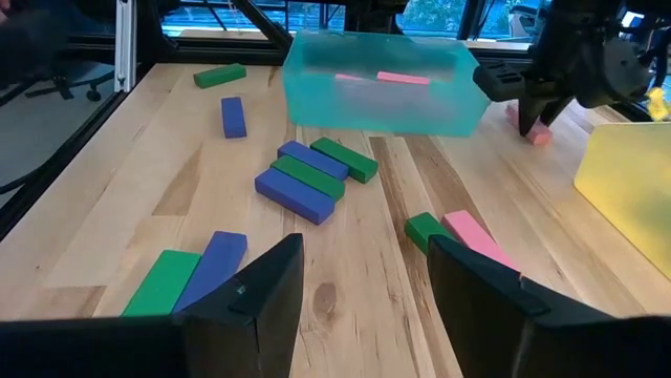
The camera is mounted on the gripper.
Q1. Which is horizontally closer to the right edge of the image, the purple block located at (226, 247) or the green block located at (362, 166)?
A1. The green block

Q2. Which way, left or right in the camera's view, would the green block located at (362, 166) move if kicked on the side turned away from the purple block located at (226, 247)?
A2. Left

